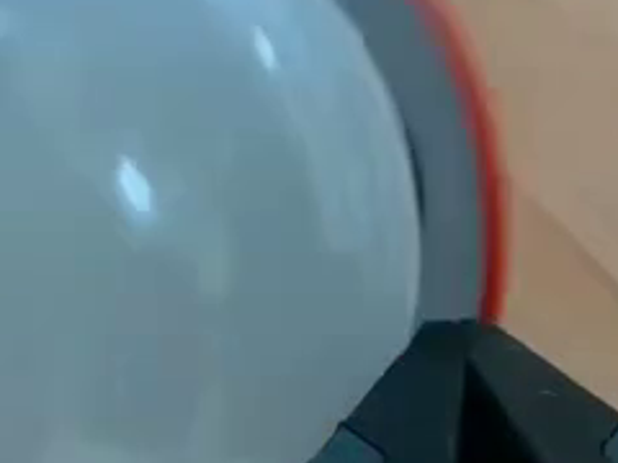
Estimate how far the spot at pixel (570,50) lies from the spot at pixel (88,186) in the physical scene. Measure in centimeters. 18.3 cm
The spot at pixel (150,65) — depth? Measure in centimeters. 10.6 cm
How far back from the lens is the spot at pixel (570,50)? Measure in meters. 0.249 m
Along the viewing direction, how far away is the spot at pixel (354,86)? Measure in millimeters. 102 mm
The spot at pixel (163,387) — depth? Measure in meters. 0.108 m
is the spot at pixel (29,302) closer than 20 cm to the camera yes
